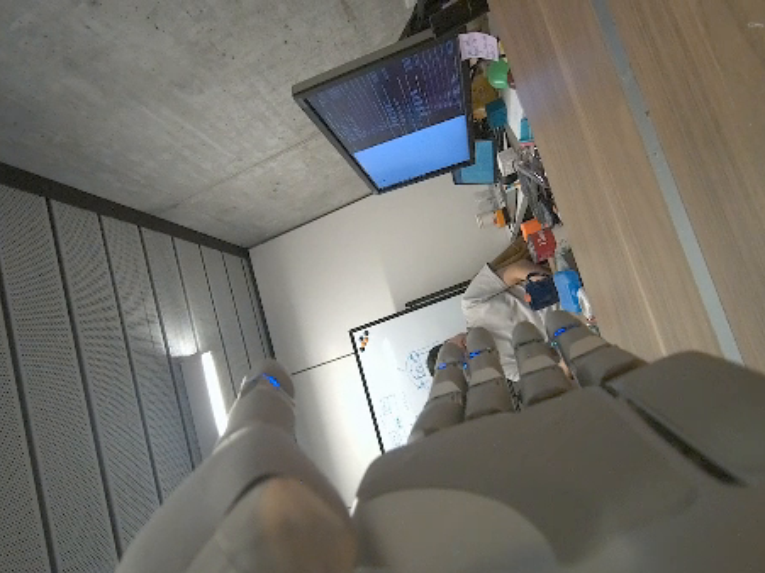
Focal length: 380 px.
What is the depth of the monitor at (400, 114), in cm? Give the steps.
Actual size: about 35.8 cm
Opposite edges: (331, 140), (468, 90)
Size in the image = sqrt((468 - 331)^2 + (140 - 90)^2) = 146 px
Depth = focal length * actual size / size in the image = 380 * 35.8 / 146 = 93.2 cm
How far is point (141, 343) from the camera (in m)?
1.646
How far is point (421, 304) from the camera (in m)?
2.050
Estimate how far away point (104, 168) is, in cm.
150.5
